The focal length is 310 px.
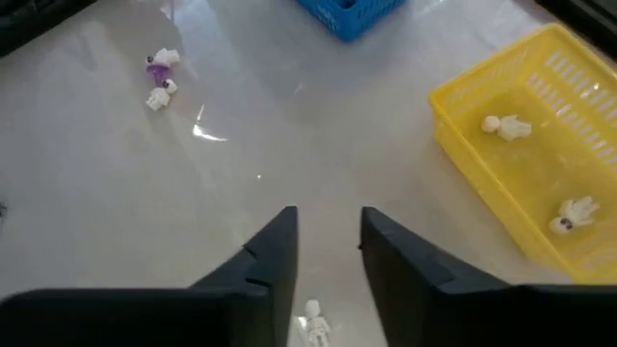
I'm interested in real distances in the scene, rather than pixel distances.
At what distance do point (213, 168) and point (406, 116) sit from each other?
0.183 meters

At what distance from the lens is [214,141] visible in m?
0.301

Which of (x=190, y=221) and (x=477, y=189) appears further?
(x=190, y=221)

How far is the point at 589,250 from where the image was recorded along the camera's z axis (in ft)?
0.683

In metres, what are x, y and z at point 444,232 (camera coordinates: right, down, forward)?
(0.110, 0.048, 0.247)

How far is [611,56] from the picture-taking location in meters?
0.273

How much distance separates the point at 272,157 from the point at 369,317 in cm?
15.5

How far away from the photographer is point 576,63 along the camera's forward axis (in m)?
0.223

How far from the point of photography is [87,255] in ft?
0.929

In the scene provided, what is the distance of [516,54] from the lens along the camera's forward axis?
232 mm

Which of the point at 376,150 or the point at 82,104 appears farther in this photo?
the point at 82,104

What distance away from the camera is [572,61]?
0.224 meters

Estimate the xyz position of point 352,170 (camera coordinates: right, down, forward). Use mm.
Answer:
(40, -2, 274)

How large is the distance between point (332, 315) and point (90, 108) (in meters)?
0.325

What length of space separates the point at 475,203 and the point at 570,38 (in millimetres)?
134

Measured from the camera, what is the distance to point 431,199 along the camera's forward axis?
0.257m

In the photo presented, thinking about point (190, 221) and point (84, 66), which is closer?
point (190, 221)
